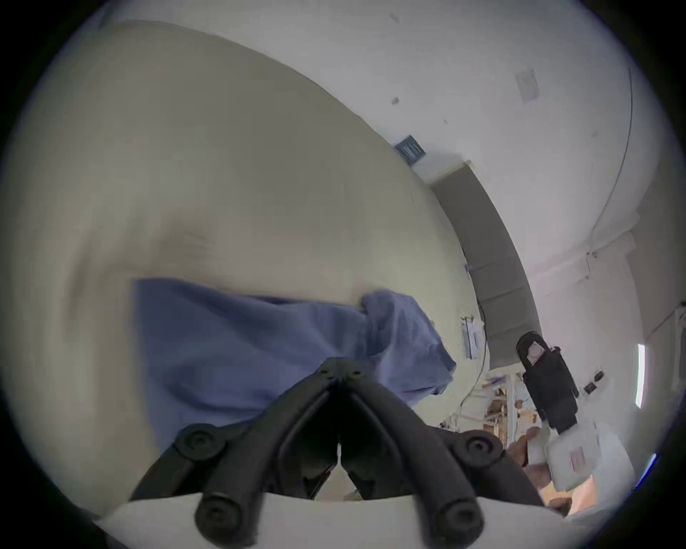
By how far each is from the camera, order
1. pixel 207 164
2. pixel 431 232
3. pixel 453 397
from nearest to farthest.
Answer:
pixel 207 164 → pixel 453 397 → pixel 431 232

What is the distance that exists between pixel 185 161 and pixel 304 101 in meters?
0.432

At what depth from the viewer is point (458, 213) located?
0.971m

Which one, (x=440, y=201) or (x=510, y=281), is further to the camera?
(x=440, y=201)

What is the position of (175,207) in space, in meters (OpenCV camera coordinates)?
(-0.153, -0.062, 0.135)

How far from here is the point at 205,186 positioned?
0.162m

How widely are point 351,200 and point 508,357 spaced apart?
3.073 feet

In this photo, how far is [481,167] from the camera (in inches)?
42.02

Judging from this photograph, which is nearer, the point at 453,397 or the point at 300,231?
the point at 300,231

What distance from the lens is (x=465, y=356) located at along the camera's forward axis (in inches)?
22.05

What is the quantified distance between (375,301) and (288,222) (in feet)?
0.508

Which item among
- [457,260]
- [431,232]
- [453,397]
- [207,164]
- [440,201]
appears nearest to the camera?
[207,164]

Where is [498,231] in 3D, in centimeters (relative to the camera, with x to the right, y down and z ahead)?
(77.8, -22.3, 80.8)

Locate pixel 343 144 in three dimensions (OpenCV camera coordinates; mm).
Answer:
(-1, -323, 431)

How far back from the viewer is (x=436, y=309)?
1.540 feet

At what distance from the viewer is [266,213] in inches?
8.22

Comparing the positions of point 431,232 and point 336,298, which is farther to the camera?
point 431,232

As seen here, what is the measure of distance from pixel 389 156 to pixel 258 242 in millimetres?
720

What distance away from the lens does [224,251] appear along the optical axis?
0.163m

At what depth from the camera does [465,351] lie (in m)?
0.565

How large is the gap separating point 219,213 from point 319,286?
0.135 m

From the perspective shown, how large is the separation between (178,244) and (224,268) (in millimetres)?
48

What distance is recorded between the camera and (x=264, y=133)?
0.815 feet
